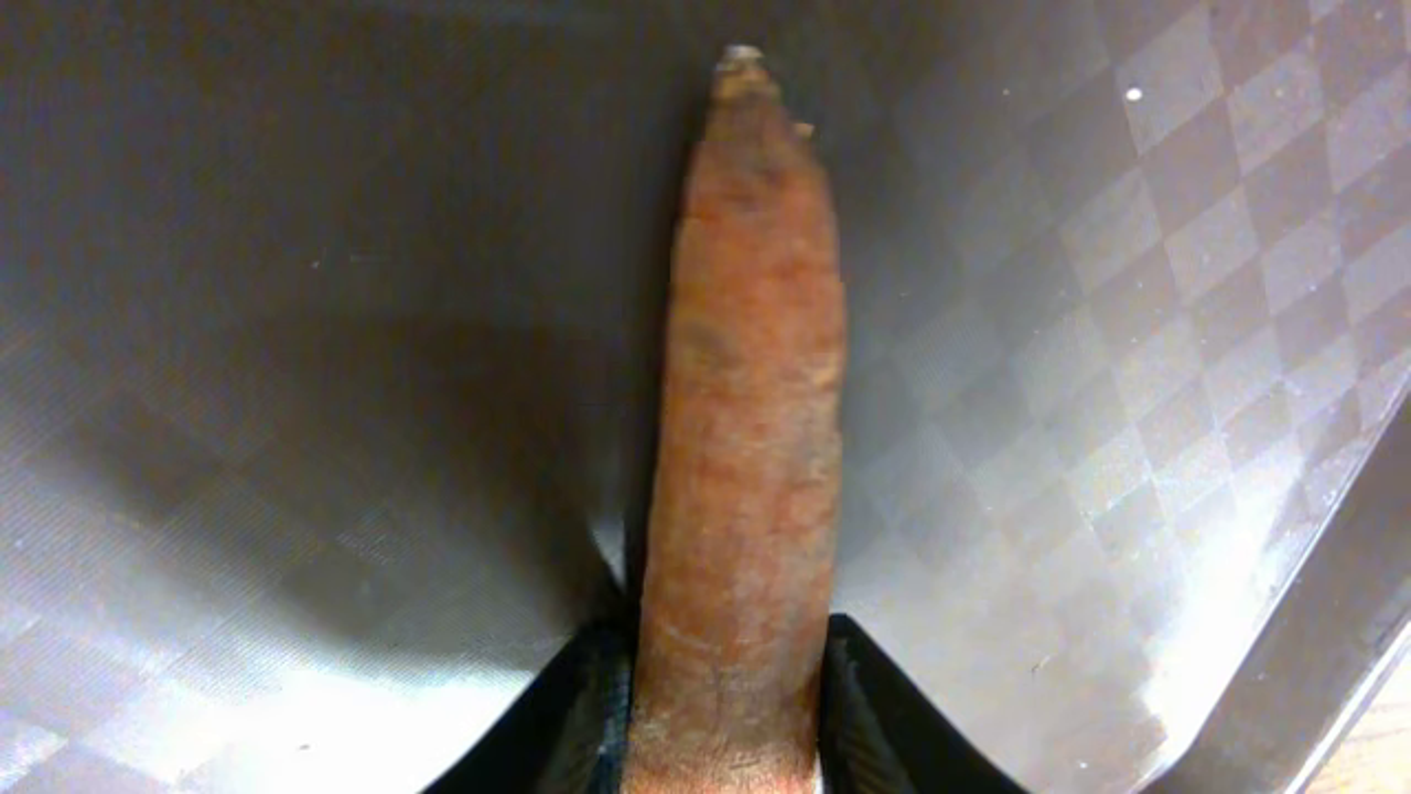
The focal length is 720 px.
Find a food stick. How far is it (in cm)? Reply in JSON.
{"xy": [746, 442], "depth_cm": 7.2}
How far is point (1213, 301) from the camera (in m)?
0.097
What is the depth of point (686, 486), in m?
0.075
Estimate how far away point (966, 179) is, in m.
0.079
